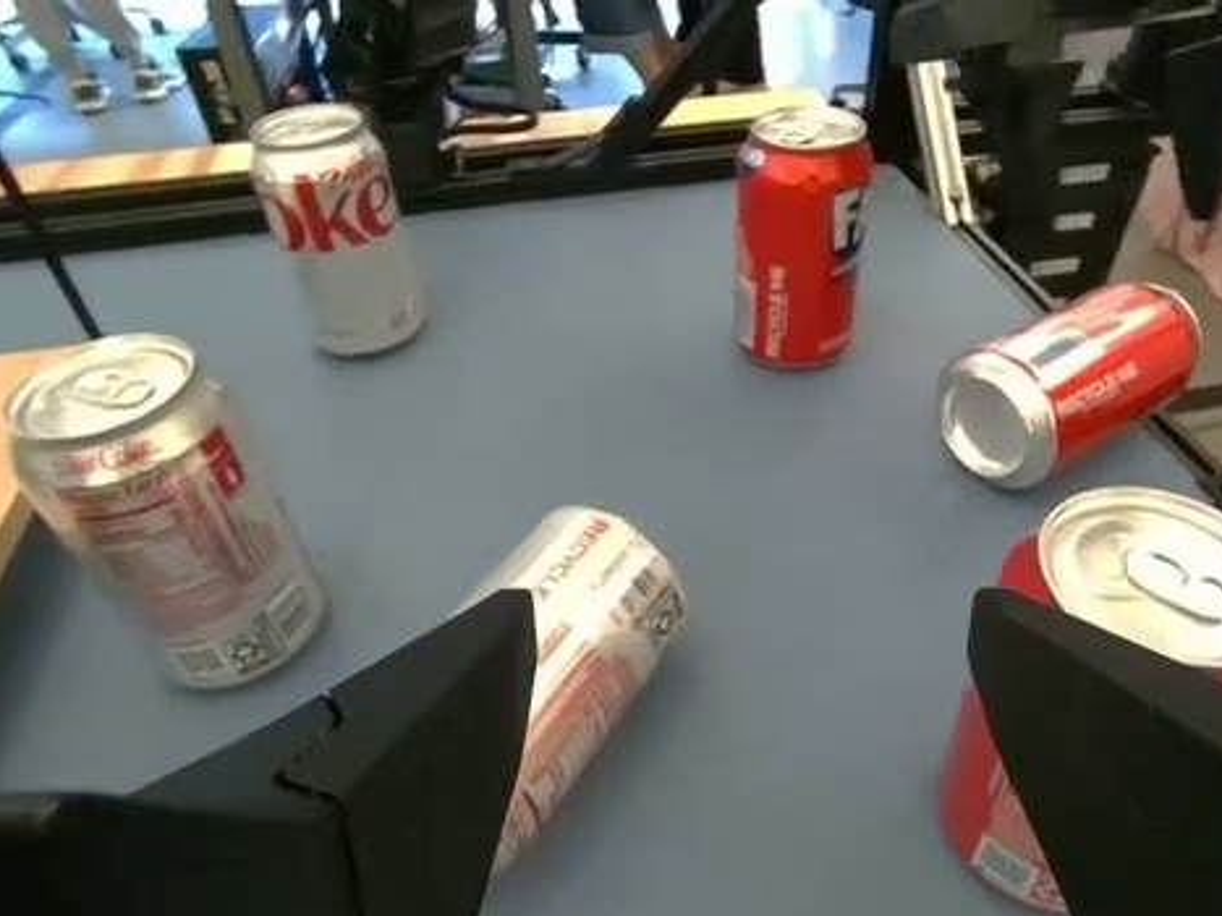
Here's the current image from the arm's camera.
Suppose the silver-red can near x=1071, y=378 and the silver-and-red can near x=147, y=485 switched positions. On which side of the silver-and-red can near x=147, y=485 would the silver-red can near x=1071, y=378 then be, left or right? left
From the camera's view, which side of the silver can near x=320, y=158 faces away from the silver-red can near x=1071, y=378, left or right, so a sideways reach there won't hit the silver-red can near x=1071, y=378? left
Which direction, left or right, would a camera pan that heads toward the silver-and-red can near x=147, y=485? left
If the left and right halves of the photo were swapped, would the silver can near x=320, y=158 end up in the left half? no
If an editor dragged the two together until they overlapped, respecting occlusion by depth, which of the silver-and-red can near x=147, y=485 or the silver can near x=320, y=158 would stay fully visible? the silver-and-red can
